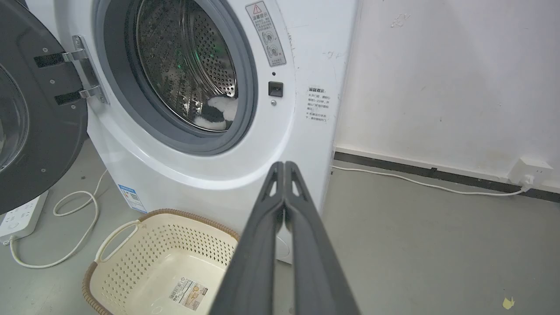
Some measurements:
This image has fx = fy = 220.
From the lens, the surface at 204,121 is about 22.3 inches away.
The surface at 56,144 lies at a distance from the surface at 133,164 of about 6.1 inches.
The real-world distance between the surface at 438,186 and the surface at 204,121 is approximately 34.4 inches.
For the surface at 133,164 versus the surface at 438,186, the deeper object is the surface at 438,186.
